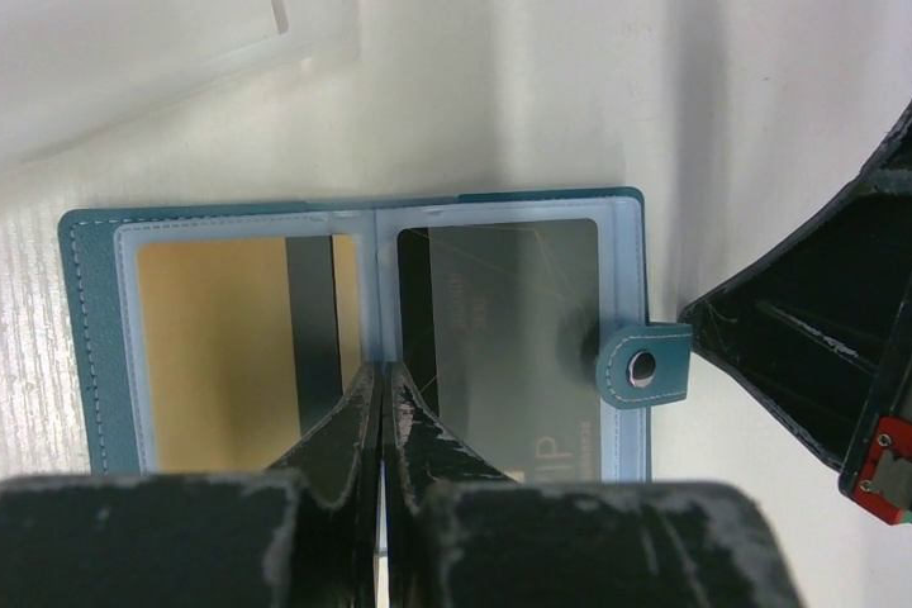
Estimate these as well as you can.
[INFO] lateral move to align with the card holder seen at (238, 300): left by 4 centimeters
